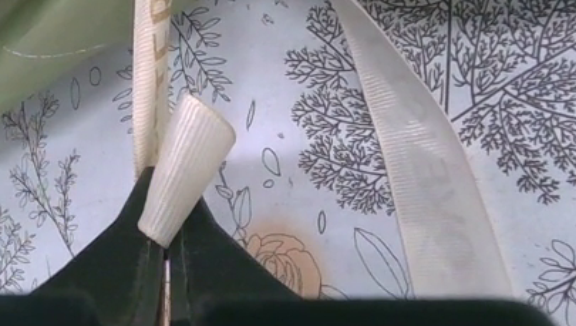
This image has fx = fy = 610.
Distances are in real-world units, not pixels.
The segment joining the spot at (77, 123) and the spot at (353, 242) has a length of 10.7 cm.
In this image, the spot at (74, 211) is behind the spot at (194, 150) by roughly 11.1 cm.
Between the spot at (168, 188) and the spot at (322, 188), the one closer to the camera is the spot at (168, 188).
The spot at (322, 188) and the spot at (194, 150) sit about 7.4 cm from each other.
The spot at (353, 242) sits 17.0 cm from the camera.
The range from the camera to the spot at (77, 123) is 21.2 cm.
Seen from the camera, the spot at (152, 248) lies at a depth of 9.4 cm.
